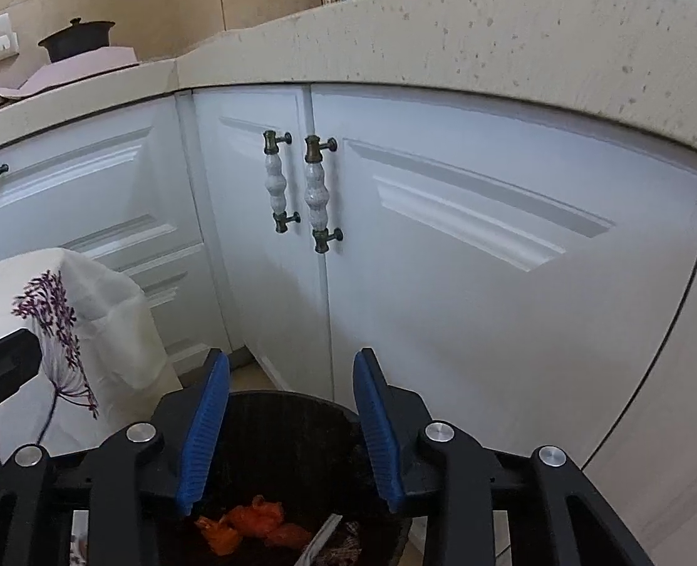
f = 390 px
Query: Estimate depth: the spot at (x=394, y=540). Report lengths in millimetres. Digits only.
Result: 260
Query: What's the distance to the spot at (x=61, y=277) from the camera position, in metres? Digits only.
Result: 0.300
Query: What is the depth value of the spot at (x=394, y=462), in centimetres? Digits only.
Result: 7.5
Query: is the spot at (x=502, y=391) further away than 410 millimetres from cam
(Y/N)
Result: N
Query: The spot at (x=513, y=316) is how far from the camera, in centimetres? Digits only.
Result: 24.6
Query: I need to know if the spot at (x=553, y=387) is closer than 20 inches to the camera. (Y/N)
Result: Y
